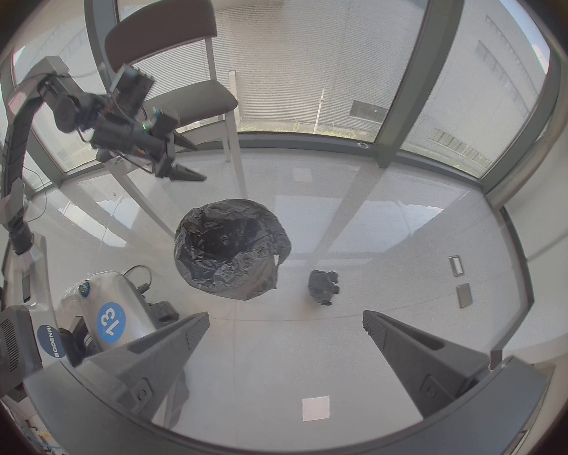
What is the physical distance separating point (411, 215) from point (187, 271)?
0.998 m

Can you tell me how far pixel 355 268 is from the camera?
1.927ft

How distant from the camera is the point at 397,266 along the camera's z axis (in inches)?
23.38

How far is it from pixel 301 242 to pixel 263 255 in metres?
0.308

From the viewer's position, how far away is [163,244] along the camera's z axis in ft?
1.935

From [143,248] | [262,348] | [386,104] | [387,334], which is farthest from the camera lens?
[386,104]

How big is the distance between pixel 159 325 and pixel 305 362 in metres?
0.441

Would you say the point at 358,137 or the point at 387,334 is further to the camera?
the point at 358,137

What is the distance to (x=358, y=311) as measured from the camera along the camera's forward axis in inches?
20.03

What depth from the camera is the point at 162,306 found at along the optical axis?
387 millimetres

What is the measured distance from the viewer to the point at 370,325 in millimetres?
82

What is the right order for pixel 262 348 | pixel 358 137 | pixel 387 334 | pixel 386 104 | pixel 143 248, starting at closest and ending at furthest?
pixel 387 334 → pixel 262 348 → pixel 143 248 → pixel 386 104 → pixel 358 137

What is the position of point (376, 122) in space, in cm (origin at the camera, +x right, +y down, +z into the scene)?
(55.2, -63.4, 79.8)

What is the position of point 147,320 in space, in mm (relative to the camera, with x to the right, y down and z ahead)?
(-319, 212, 275)

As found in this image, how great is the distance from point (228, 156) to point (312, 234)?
61.4cm

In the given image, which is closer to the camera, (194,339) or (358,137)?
(194,339)

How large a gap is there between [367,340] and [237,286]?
1.622ft

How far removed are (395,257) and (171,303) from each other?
0.912 m

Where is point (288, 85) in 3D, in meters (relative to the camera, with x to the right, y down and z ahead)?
(0.020, -0.707, 0.664)

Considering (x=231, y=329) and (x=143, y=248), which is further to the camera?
(x=143, y=248)

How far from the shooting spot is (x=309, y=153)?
0.908 m

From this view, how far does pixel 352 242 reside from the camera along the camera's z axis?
64.0cm

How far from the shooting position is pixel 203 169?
2.660 feet
